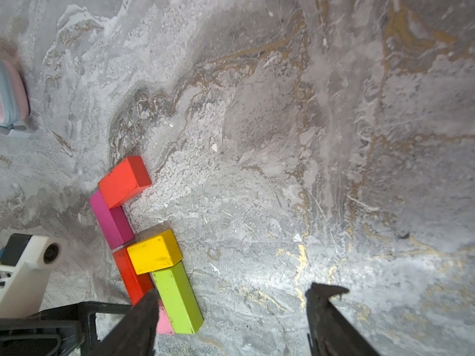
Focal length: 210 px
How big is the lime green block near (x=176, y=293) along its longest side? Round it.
Roughly 6 centimetres.

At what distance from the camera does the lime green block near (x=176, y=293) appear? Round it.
Somewhere near 20 centimetres.

